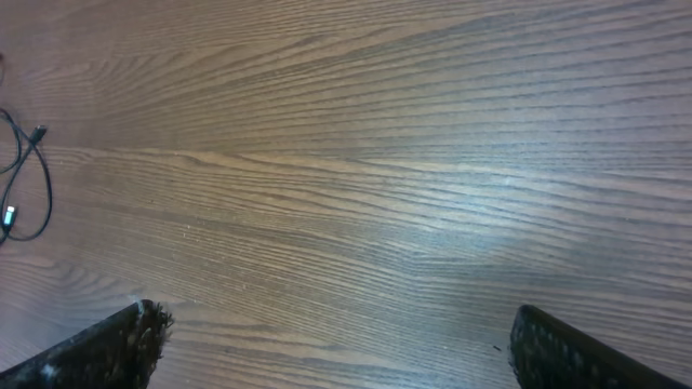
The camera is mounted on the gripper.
> Tell me how far into the scene pixel [570, 101] sits, measured from the camera. (in cm)
24.7 centimeters
> From this vantage point, how far off is pixel [622, 272]? (in cm)
22.7 centimeters
> Is pixel [37, 28] nearer than 100 centimeters to the camera or not? Return a boolean.
True
